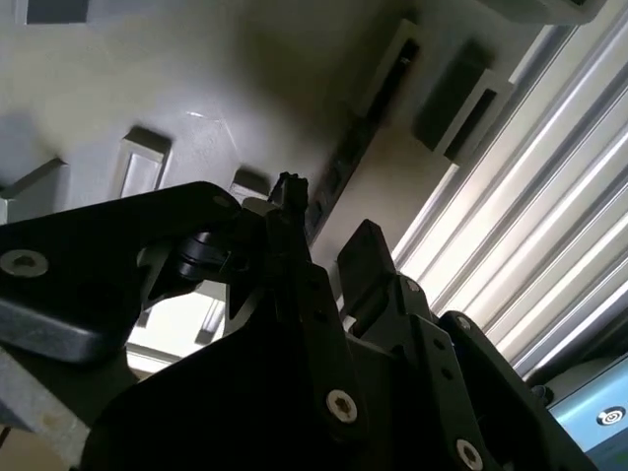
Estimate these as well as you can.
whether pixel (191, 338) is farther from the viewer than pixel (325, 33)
Yes.
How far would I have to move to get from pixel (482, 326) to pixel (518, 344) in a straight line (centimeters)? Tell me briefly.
Measured point to point, pixel (482, 326) and pixel (518, 344) are 3.4 centimetres apart.
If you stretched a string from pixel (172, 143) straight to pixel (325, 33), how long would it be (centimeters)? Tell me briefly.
The distance separating pixel (172, 143) and pixel (325, 33) is roughly 7.8 centimetres.
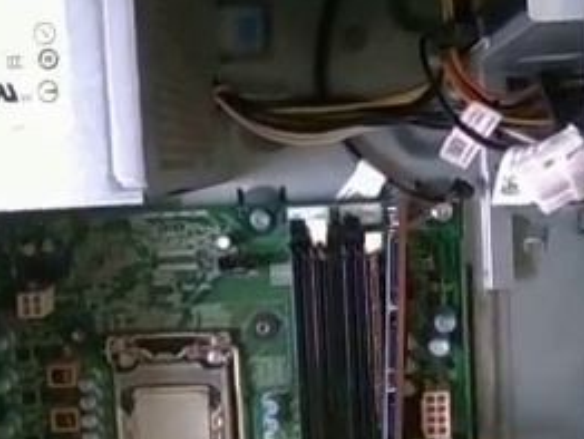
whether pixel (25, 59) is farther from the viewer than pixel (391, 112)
No.
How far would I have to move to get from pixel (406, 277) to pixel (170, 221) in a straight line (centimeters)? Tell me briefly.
Measured point to point, pixel (406, 277) and pixel (170, 221) are 9.6 centimetres apart.
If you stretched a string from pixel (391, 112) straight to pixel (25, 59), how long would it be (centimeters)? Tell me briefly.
The distance separating pixel (391, 112) and pixel (25, 59) is roughly 17.0 centimetres.
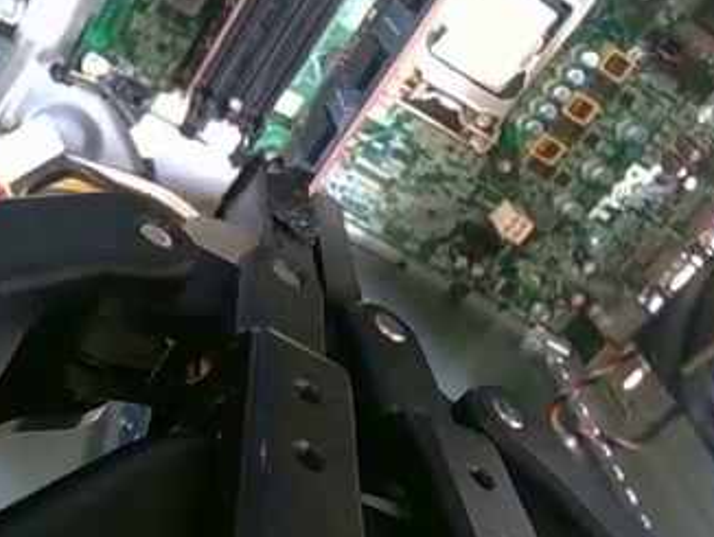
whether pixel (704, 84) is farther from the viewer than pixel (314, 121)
Yes.
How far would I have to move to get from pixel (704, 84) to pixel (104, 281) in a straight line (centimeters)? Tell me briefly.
Measured point to point, pixel (704, 84) and pixel (104, 281) are 28.5 centimetres apart.
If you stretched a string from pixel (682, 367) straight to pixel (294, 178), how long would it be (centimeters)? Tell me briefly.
The distance separating pixel (682, 367) and pixel (294, 178) is roughly 18.8 centimetres.
